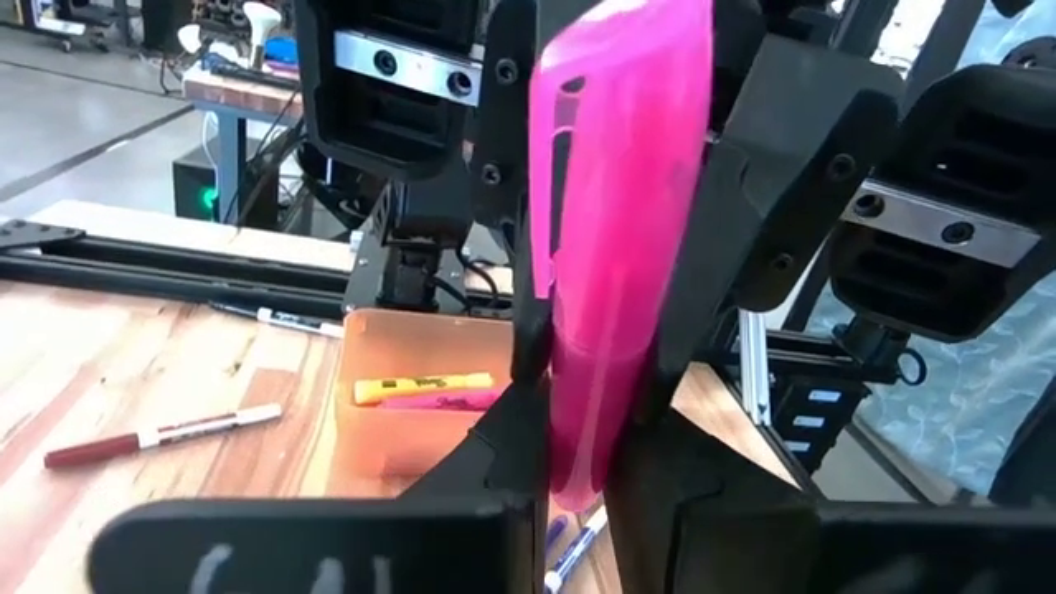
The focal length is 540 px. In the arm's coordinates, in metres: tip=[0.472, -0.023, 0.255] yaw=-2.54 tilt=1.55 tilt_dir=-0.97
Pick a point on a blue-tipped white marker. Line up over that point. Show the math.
Blue-tipped white marker: at (578, 551)
Going straight down, the gripper lands: below the picture
Error right in the picture: about 0.070 m
Error up in the picture: about 0.178 m
Picture right, in the arm's axes = (cos(yaw), sin(yaw)) = (cos(-2.54), sin(-2.54)) = (-0.824, -0.566)
Picture up, in the arm's axes = (-sin(yaw), cos(yaw)) = (0.566, -0.824)
Move = error right * picture right + error up * picture up = 0.070 * (-0.824, -0.566) + 0.178 * (0.566, -0.824) = (0.043, -0.186) m
Goal = tip + move = (0.472, -0.023) + (0.043, -0.186) = (0.515, -0.209) m
Distance to move = sqrt(0.043^2 + (-0.186)^2) = 0.191 m
Lined up to begin with (within 0.02 m)? 0.191 >= 0.02, so no
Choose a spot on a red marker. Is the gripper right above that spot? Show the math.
Red marker: at (126, 444)
Going straight down, the gripper lands: below the picture
Error right in the picture: about -0.237 m
Error up in the picture: about 0.193 m
Picture right, in the arm's axes = (cos(yaw), sin(yaw)) = (cos(-2.54), sin(-2.54)) = (-0.824, -0.566)
Picture up, in the arm's axes = (-sin(yaw), cos(yaw)) = (0.566, -0.824)
Move = error right * picture right + error up * picture up = -0.237 * (-0.824, -0.566) + 0.193 * (0.566, -0.824) = (0.305, -0.025) m
Goal = tip + move = (0.472, -0.023) + (0.305, -0.025) = (0.777, -0.048) m
Distance to move = sqrt(0.305^2 + (-0.025)^2) = 0.306 m
Lined up (within 0.02 m)? 0.306 >= 0.02, so no
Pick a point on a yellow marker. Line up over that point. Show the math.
Yellow marker: at (372, 390)
Going straight down, the gripper lands: below the picture
Error right in the picture: about -0.101 m
Error up in the picture: about 0.278 m
Picture right, in the arm's axes = (cos(yaw), sin(yaw)) = (cos(-2.54), sin(-2.54)) = (-0.824, -0.566)
Picture up, in the arm's axes = (-sin(yaw), cos(yaw)) = (0.566, -0.824)
Move = error right * picture right + error up * picture up = -0.101 * (-0.824, -0.566) + 0.278 * (0.566, -0.824) = (0.241, -0.172) m
Goal = tip + move = (0.472, -0.023) + (0.241, -0.172) = (0.713, -0.195) m
Distance to move = sqrt(0.241^2 + (-0.172)^2) = 0.296 m
Lined up to begin with (within 0.02 m)? 0.296 >= 0.02, so no
